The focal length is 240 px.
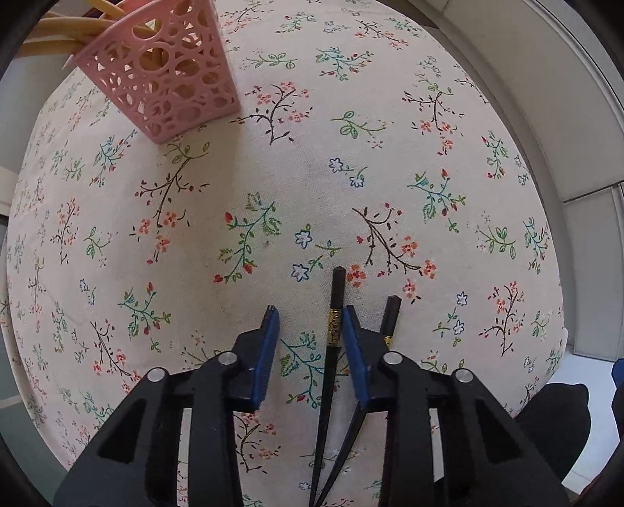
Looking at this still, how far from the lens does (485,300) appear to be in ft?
0.425

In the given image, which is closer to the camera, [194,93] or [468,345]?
[194,93]

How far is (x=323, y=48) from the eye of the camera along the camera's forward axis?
14.4cm

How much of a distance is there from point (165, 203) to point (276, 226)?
74 mm

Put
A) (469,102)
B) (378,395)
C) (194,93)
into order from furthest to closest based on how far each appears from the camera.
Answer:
(469,102) > (194,93) > (378,395)

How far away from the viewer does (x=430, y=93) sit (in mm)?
144

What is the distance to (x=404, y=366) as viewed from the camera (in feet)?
0.235

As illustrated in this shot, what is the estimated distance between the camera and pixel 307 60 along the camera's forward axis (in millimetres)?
142

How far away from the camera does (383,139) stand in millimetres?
136

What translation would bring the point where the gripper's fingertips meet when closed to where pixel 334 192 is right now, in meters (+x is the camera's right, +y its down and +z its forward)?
(0.013, -0.070, 0.001)

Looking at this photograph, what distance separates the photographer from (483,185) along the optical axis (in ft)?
0.451

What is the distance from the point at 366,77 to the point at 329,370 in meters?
0.200

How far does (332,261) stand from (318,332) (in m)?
0.039

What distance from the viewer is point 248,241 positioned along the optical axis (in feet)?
0.415

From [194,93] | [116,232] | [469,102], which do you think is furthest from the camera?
[469,102]

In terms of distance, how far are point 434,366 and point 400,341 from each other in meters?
0.032

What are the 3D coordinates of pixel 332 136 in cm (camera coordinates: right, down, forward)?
(1.2, -7.3, 13.5)

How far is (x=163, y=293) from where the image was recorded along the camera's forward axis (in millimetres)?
121

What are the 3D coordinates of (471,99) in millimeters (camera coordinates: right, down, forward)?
(144, -141, 147)

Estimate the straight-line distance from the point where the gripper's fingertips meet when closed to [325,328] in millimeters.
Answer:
11

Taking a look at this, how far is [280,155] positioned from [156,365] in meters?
0.151

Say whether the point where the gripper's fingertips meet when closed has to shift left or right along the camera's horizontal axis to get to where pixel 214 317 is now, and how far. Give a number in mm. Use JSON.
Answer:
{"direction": "left", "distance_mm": 53}

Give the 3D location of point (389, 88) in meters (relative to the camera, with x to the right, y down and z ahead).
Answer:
(0.058, -0.125, 0.142)

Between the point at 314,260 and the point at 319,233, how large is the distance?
0.58 inches

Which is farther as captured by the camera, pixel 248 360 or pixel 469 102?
pixel 469 102

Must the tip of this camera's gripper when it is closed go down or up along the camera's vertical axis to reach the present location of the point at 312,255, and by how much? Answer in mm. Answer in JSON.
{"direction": "up", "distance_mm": 34}
